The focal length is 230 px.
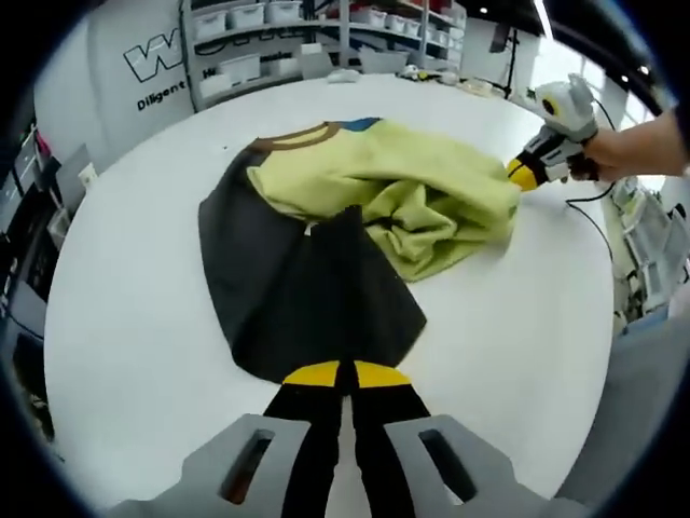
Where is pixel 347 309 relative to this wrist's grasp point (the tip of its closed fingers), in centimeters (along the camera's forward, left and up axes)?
(0.3, -0.2, 2.2)

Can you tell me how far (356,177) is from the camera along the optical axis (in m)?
0.168

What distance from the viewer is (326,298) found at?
13.6cm

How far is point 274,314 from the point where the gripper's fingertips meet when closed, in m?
0.050

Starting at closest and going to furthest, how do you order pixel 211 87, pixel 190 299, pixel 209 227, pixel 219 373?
1. pixel 219 373
2. pixel 190 299
3. pixel 209 227
4. pixel 211 87

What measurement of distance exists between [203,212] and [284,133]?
21.9 centimetres

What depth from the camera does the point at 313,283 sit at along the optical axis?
146mm

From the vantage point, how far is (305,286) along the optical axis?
0.482 feet

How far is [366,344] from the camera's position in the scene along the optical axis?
4.72 inches

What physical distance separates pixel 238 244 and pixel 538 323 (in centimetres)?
25.4

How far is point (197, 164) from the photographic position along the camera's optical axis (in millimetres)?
290

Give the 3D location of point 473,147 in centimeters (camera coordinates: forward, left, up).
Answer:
(32.4, -21.8, 19.4)

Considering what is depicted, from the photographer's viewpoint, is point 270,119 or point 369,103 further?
point 369,103

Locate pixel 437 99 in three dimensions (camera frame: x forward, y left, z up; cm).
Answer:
(57.3, -28.6, 51.4)

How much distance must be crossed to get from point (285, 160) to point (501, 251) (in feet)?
0.862

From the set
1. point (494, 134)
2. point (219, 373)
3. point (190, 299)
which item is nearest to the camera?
point (219, 373)

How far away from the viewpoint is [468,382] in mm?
114

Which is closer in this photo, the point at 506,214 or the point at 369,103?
the point at 506,214

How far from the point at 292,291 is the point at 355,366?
70 millimetres

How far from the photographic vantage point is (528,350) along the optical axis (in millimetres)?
121

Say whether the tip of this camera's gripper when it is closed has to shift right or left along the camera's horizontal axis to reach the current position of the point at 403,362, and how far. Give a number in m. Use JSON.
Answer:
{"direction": "right", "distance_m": 0.035}

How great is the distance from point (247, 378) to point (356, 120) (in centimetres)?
39.7

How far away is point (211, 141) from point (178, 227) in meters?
0.261

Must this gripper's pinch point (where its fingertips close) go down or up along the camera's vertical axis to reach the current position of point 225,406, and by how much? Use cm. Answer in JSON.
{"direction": "down", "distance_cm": 4.0}

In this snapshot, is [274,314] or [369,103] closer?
[274,314]

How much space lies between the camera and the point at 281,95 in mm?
582

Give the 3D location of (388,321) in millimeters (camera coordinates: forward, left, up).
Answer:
(129, -23, -37)
